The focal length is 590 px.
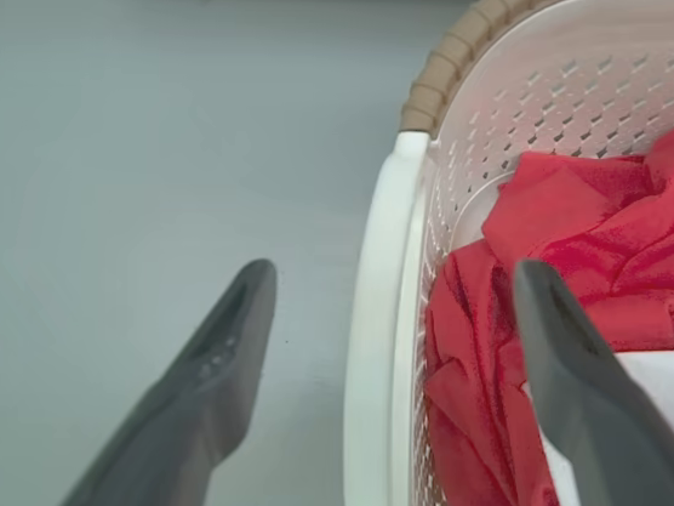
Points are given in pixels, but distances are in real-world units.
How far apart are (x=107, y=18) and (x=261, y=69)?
0.302 ft

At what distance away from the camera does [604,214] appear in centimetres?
21.6

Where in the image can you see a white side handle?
[373, 403]

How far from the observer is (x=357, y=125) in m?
0.318

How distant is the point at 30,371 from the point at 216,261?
104mm

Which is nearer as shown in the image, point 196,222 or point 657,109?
point 657,109

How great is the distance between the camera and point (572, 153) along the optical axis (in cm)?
23.7

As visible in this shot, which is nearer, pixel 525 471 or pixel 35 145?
pixel 525 471

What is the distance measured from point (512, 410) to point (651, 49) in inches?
5.13

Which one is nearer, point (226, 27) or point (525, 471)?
point (525, 471)

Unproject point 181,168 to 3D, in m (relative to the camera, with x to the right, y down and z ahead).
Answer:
(-0.082, -0.045, 0.325)

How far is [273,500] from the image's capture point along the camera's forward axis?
0.264m

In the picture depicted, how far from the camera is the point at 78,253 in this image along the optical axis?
1.041 ft

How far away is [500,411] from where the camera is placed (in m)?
0.196

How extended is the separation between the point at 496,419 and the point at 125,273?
20.5 centimetres

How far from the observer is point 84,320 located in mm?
308

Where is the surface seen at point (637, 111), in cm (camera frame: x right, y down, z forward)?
(11.7, -5.6, 22.1)

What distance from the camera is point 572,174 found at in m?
0.228
